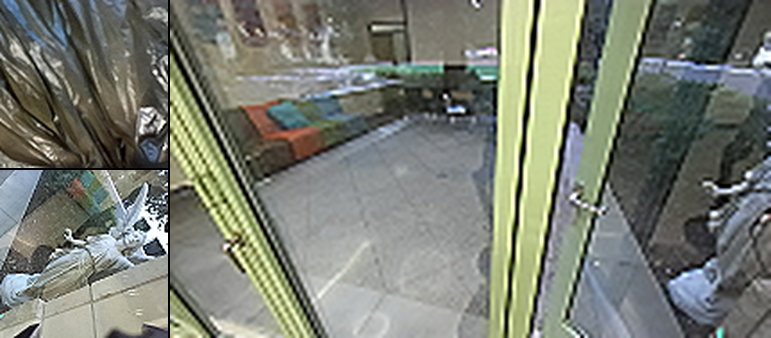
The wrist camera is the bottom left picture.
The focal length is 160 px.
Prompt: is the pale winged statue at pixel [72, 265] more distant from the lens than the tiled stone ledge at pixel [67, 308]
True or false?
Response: True.

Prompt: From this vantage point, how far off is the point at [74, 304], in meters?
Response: 0.647 meters.

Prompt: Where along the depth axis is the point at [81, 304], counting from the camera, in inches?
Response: 24.6 inches.

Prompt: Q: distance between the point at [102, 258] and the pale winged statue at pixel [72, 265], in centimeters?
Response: 19.6 centimeters.

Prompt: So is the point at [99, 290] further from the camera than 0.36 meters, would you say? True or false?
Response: True.

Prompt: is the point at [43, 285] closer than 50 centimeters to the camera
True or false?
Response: False.

